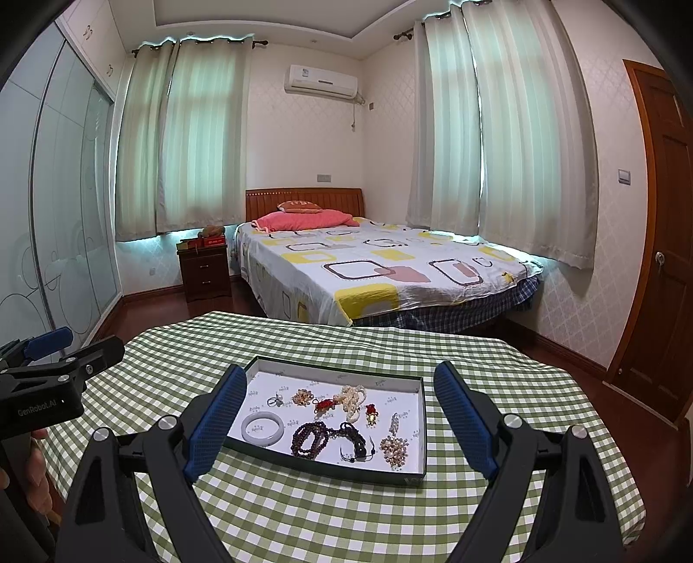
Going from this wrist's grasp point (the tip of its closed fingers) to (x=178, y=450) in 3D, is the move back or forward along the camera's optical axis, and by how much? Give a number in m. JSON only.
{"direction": "back", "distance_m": 0.066}

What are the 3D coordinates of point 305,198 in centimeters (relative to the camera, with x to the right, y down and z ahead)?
(-35.7, -105.4, 269.3)

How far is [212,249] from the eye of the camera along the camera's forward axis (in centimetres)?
208.2

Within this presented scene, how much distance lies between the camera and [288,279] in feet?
3.466

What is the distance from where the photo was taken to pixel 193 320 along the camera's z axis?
0.780m

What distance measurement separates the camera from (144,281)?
7.040 feet

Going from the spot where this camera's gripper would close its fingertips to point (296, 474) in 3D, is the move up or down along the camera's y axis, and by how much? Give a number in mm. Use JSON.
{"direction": "down", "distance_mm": 204}

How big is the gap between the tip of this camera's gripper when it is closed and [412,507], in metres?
0.270

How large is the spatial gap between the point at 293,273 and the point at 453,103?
185.5 cm

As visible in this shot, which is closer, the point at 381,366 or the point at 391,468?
the point at 391,468

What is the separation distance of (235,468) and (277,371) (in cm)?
23.4

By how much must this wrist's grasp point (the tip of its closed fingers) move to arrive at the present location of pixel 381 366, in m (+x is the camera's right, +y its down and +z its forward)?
(0.089, 0.108, 0.410)

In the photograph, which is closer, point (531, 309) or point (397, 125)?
point (531, 309)

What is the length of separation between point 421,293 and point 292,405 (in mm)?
615

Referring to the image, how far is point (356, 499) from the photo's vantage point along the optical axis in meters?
0.264

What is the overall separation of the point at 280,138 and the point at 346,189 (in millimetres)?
973

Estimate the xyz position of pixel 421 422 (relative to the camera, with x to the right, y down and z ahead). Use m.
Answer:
(0.130, 0.197, 0.370)

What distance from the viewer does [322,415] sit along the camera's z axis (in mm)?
412

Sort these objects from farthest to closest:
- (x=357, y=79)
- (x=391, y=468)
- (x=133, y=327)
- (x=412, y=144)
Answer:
(x=357, y=79) > (x=412, y=144) > (x=133, y=327) > (x=391, y=468)

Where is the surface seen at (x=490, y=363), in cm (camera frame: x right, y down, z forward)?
(36.5, 15.9, 55.2)

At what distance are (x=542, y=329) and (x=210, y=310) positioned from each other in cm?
247.1

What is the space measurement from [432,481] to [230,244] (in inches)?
100.83

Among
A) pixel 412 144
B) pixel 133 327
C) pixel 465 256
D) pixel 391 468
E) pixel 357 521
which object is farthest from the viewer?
pixel 412 144

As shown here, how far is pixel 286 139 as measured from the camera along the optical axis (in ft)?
7.953

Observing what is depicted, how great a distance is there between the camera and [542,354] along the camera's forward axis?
131.3 cm

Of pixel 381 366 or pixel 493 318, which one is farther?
pixel 493 318

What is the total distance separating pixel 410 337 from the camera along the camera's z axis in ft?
2.248
